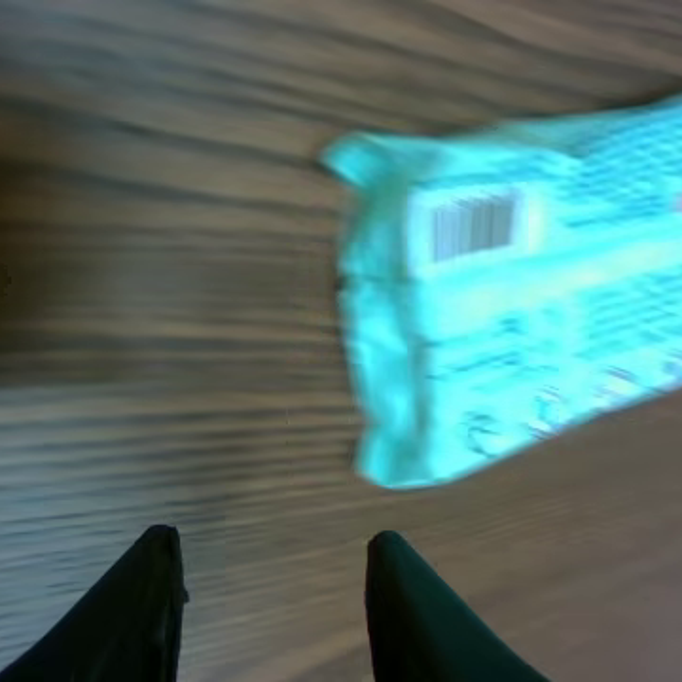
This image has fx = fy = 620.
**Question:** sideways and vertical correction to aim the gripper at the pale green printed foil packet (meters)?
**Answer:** 0.065 to the right / 0.033 up

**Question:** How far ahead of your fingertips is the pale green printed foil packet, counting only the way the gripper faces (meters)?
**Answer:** 0.060

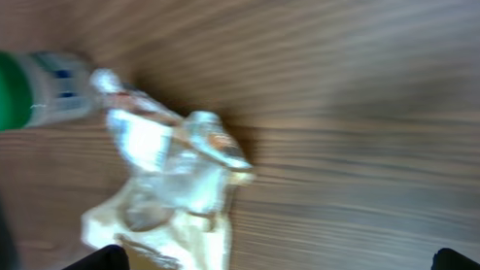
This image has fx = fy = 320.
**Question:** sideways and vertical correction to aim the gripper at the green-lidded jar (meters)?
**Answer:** 0.207 to the left / 0.005 up

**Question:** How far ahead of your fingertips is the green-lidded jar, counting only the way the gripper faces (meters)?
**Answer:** 0.183

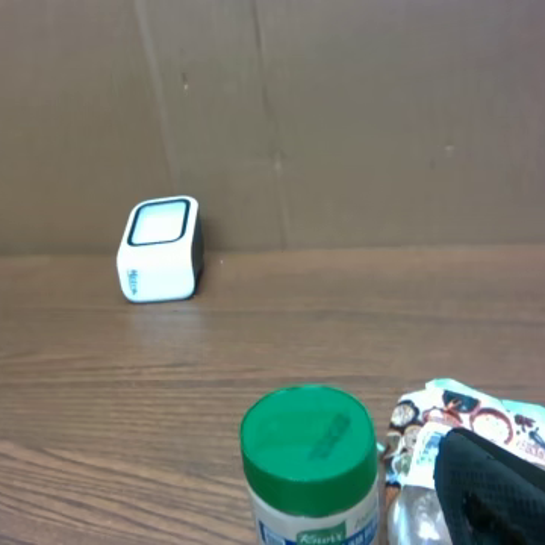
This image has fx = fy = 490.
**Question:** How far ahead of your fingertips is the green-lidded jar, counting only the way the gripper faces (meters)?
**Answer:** 0.114

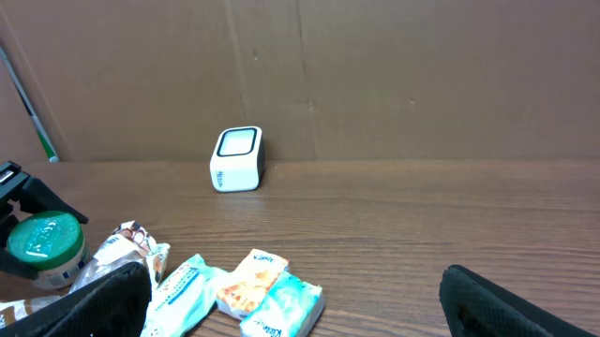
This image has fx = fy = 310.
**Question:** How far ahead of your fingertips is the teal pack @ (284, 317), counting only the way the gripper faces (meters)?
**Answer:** 0.119

